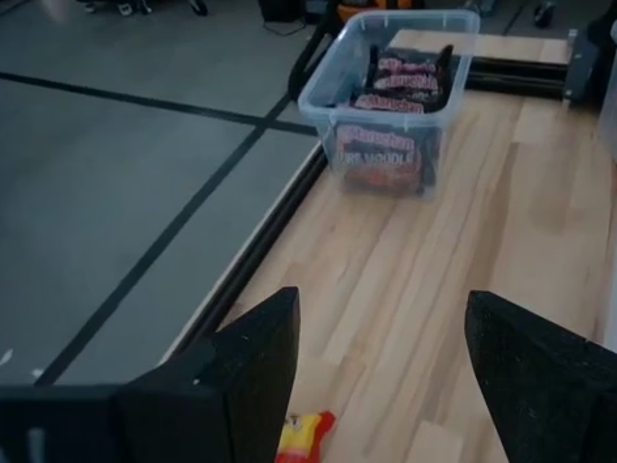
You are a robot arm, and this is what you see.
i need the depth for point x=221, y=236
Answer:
1.82 metres
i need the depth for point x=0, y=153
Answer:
2.64 metres
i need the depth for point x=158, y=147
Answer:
2.36 metres
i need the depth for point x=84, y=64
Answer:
3.24 metres
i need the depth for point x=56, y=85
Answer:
3.10 metres
